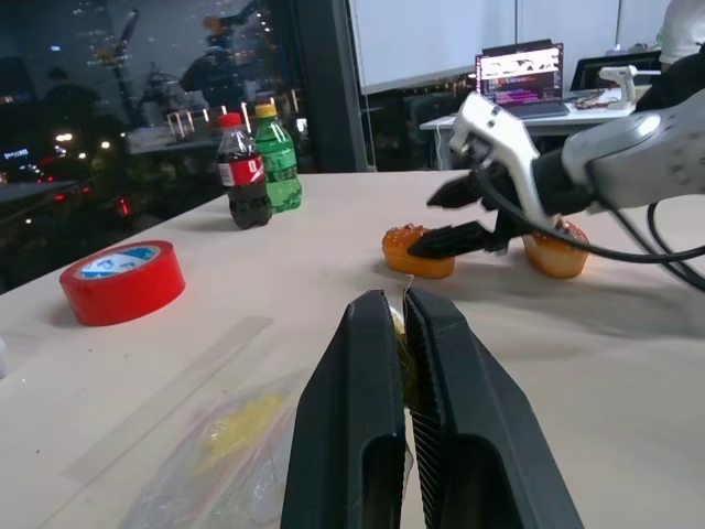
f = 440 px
3D dist the point at (x=392, y=395) to the point at (x=53, y=317) - 496mm.
3D dist the point at (x=633, y=121) to the point at (x=496, y=337) - 167mm.
3D dist the point at (x=663, y=119) to the point at (x=561, y=277) - 133mm.
depth reading for the point at (x=392, y=395) - 63mm.
greater camera distance (the point at (x=53, y=317), the point at (x=561, y=277)) - The point at (x=53, y=317).
depth to the point at (x=496, y=337) - 298mm.
the point at (x=455, y=127) depth (from camera) - 318mm.
